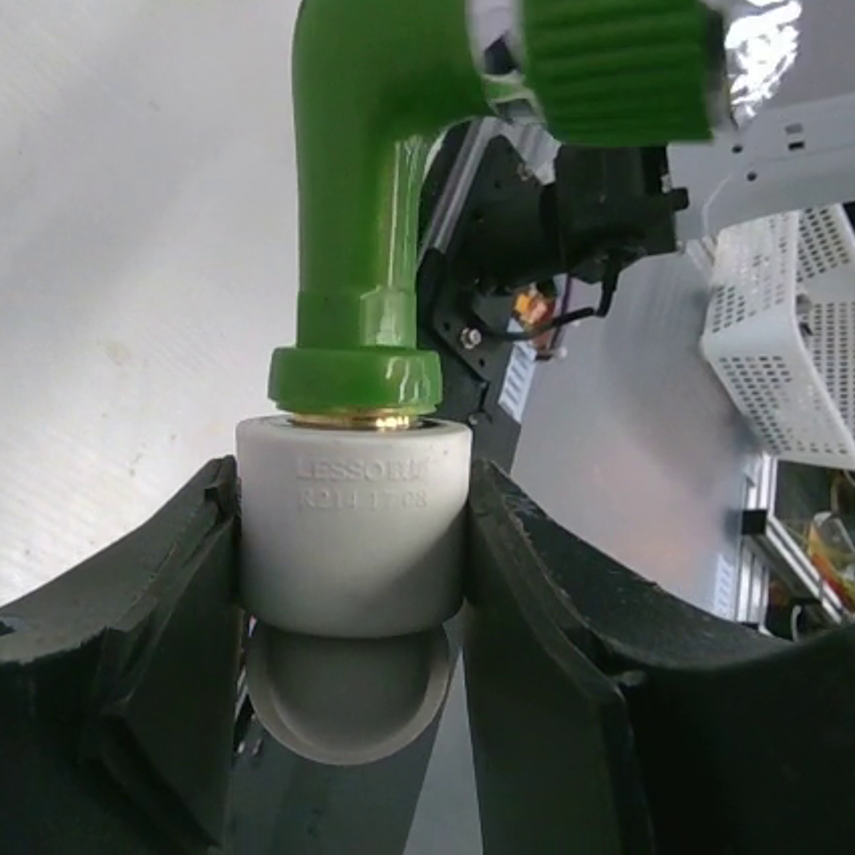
How long is the stubby white fitting at pixel (349, 511)? Reply in plain English.
Answer:
Based on the photo, the length of the stubby white fitting at pixel (349, 511) is estimated at 5.0 centimetres.
I'd like to know the width of the stubby white fitting at pixel (349, 511). Reply in plain English.
Answer:
From the image, the width of the stubby white fitting at pixel (349, 511) is estimated at 3.3 centimetres.
